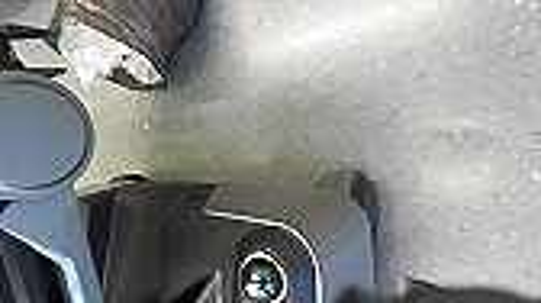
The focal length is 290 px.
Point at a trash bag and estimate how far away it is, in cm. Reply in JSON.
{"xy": [123, 37], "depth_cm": 51.4}
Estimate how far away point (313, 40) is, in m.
0.55
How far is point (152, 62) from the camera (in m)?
0.56
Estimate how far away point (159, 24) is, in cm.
54.8
